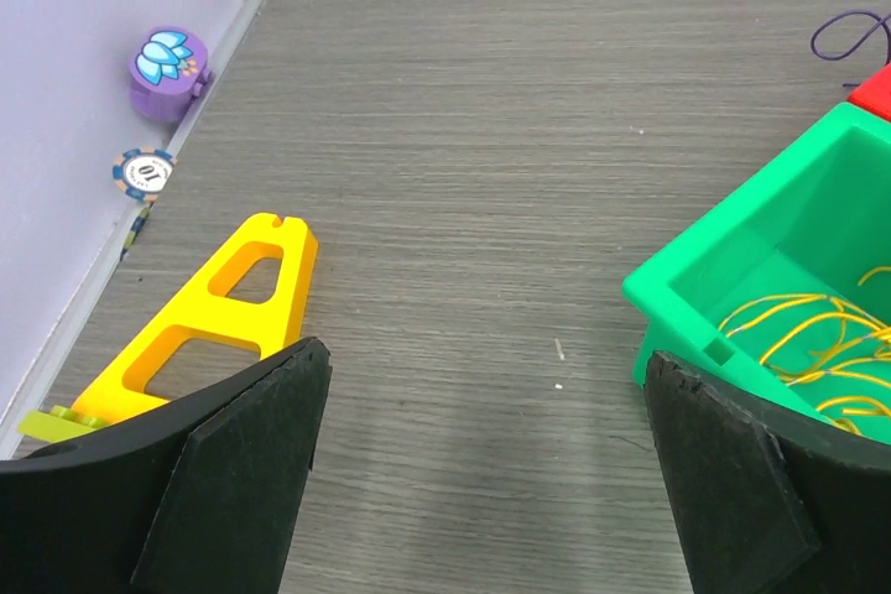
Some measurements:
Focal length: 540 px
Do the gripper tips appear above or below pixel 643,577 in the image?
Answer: Above
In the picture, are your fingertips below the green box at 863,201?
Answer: Yes
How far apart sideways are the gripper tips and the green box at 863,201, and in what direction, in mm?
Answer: Right 145 mm
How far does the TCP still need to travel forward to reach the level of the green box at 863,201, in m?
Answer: 0.08 m
